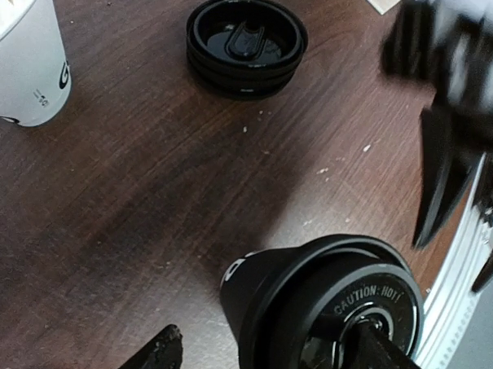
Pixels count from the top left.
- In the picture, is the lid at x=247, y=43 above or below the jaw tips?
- The lid at x=247, y=43 appears above the jaw tips in the picture.
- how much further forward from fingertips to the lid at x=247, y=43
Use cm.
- It's 15.7 cm.
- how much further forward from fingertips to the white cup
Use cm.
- It's 7.9 cm.
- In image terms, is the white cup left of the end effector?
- yes
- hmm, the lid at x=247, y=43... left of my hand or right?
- Left, no doubt.
